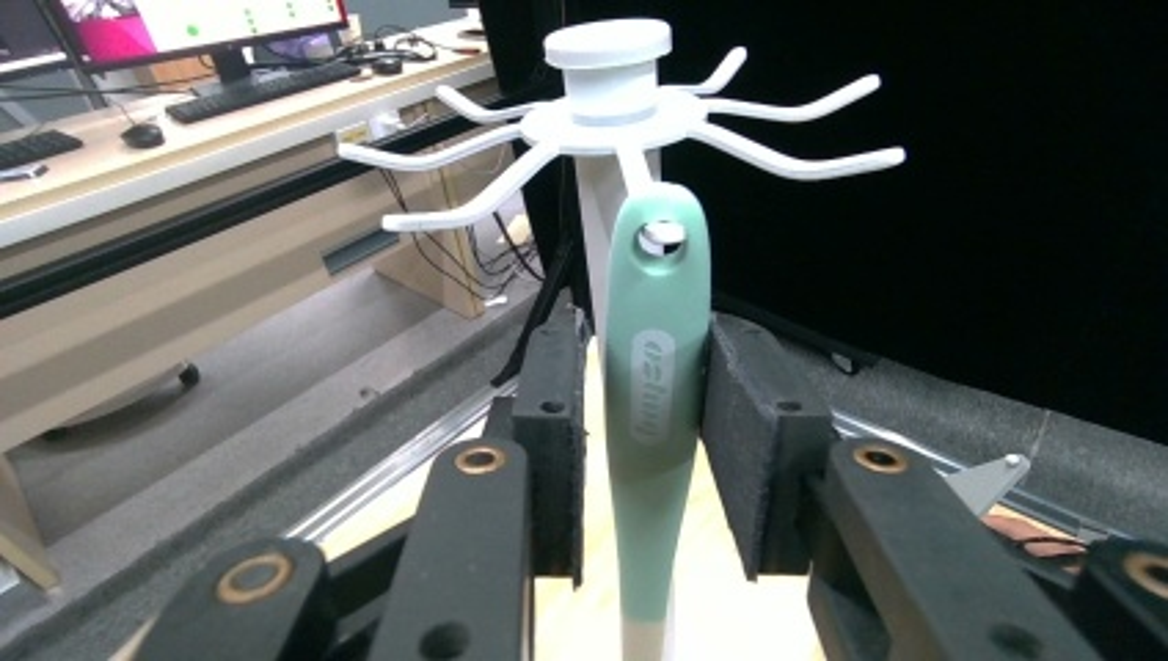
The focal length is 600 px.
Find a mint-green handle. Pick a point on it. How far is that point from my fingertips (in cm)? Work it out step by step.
Where the fingertips would meet: pixel (638, 365), depth ≈ 11.2 cm
Mint-green handle: pixel (659, 285), depth ≈ 8.9 cm
Ahead = object depth − fingertip depth = 8.9 − 11.2 = -2.3 cm
Right of the fingertips ≈ 0.1 cm
Down from the fingertips ≈ -1.3 cm
Straight-line distance = √(ahead² + right² + down²) = √((-2.3)² + 0.1² + (-1.3)²) = 2.6 cm
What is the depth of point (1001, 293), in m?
1.174
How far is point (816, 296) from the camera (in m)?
1.439
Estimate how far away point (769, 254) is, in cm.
144.7
